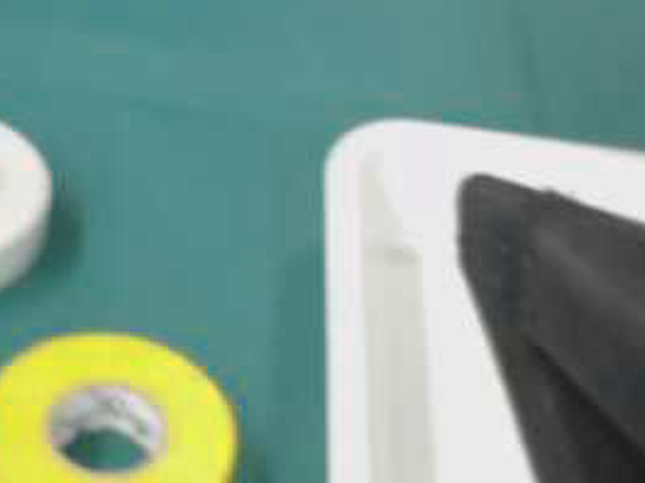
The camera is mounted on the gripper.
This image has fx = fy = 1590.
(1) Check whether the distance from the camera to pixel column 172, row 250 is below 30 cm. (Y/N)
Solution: N
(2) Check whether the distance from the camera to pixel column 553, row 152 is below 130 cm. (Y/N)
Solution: Y
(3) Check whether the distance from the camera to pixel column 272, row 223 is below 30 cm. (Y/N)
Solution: N
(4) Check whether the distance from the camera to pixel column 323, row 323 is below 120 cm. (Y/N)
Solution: Y
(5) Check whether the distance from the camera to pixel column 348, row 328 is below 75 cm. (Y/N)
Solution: Y
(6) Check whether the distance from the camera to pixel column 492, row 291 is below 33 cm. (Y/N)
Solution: Y
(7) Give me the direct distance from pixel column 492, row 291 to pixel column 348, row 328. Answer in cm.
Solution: Approximately 33 cm
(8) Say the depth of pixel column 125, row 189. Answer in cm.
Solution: Approximately 56 cm
